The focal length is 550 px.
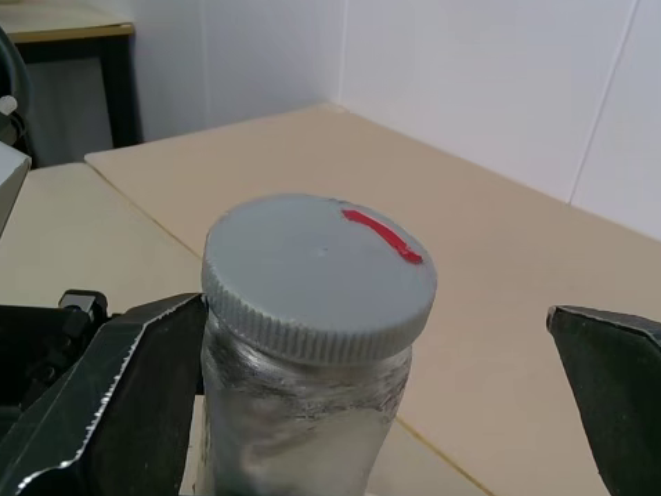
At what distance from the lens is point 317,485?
0.104 metres

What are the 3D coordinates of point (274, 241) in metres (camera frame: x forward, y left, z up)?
(0.100, 0.010, 0.001)

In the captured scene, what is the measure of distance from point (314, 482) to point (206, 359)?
32mm

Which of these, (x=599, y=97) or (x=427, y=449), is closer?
(x=427, y=449)

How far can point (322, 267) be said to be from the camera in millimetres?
94

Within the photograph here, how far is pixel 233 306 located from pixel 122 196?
21.00 inches

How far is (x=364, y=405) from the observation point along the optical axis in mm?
93

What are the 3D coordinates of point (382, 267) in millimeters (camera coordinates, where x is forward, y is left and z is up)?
(97, -9, -3)

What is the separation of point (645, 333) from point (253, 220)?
6.9 centimetres

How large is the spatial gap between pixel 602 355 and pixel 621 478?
18 mm

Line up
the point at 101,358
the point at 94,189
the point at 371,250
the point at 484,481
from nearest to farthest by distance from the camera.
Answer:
the point at 101,358 → the point at 371,250 → the point at 484,481 → the point at 94,189

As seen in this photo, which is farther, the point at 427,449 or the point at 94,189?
the point at 94,189

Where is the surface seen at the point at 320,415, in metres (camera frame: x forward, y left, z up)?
(0.092, 0.002, -0.029)

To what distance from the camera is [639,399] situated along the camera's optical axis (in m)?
0.074

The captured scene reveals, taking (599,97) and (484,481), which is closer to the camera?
(484,481)

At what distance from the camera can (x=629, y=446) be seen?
7.6 cm

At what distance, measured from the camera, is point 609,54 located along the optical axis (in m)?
0.592

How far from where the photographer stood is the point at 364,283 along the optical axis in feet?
0.300

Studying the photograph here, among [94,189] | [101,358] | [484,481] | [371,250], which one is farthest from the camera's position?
[94,189]

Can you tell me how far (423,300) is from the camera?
3.59 inches

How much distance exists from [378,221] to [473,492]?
0.803 ft

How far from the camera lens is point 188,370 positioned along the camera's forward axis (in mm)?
82

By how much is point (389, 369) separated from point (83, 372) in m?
0.048
